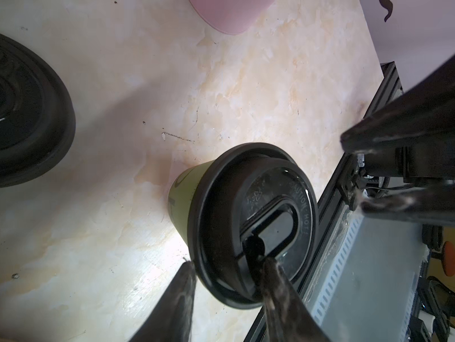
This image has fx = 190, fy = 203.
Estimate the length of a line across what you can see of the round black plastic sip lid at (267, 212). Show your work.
Real size: about 7.8 cm
Edges: (193, 261), (310, 184)
Size in pixels = sqrt((310 - 193)^2 + (261 - 184)^2) = 140 px
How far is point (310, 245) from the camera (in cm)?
11.7
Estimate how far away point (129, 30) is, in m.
0.18
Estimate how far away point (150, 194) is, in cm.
18.3
